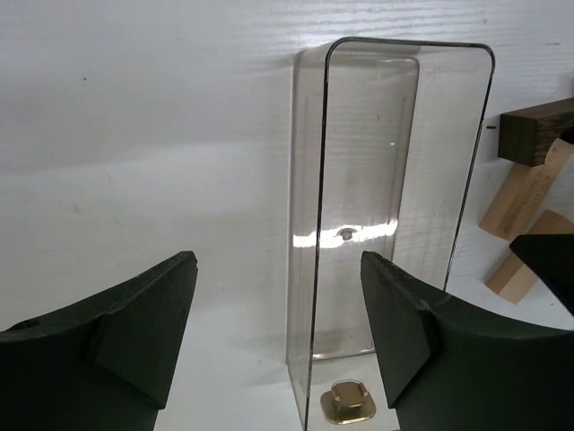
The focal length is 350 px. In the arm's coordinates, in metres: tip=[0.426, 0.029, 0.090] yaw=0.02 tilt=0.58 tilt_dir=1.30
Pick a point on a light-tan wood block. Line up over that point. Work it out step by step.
Light-tan wood block: pixel (523, 192)
Going straight down, the gripper lands at: (258, 207)
Offset right in the picture ≈ 0.180 m
Offset up in the picture ≈ 0.002 m
Picture right, in the arm's axes = (cos(yaw), sin(yaw)) = (cos(0.02), sin(0.02)) = (1.000, 0.020)
Picture up, in the arm's axes = (-sin(yaw), cos(yaw)) = (-0.020, 1.000)
Move = offset right × picture right + offset up × picture up = 0.180 × (1.000, 0.020) + 0.002 × (-0.020, 1.000) = (0.180, 0.006) m
Goal = tip + move = (0.426, 0.029) + (0.180, 0.006) = (0.606, 0.035) m
Distance to move = √(0.180² + 0.006²) = 0.180 m
Already lined up (within 0.02 m)? 0.180 ≥ 0.02, so no
